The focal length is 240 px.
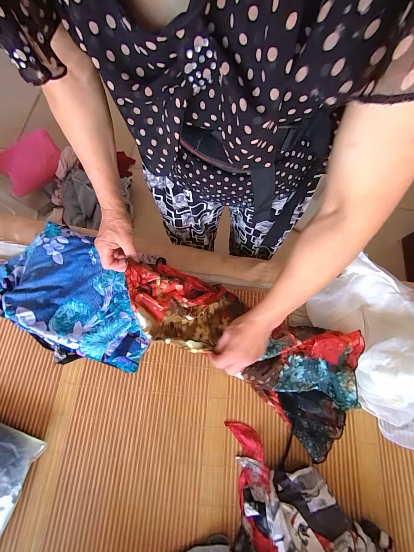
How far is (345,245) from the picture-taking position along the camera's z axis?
257 mm

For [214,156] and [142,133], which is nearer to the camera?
[142,133]

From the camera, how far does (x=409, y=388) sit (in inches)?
16.47

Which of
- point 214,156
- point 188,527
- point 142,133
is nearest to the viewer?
point 142,133

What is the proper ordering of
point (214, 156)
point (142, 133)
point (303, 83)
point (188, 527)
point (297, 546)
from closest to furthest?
point (303, 83), point (142, 133), point (214, 156), point (297, 546), point (188, 527)

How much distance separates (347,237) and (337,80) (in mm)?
162

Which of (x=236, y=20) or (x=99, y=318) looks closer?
(x=236, y=20)

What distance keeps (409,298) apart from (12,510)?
0.828m

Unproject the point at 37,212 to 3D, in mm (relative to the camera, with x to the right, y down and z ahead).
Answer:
(-796, -296, 1117)

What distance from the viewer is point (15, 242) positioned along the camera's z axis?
56.5cm

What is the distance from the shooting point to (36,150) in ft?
3.317

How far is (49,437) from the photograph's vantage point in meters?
0.454

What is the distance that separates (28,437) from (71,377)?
11.4 cm

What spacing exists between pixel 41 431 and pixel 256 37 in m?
0.643

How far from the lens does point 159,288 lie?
0.436 metres

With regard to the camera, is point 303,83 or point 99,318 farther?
point 99,318

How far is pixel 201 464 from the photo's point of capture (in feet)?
1.501

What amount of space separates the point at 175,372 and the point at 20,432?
0.300 meters

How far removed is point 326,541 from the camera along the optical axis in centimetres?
39.2

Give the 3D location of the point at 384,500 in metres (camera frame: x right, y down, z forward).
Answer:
(0.334, 0.424, 0.450)

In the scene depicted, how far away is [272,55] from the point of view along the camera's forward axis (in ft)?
0.403

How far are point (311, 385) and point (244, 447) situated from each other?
0.596ft

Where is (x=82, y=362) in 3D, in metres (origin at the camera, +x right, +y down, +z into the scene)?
(-0.260, 0.181, 0.497)
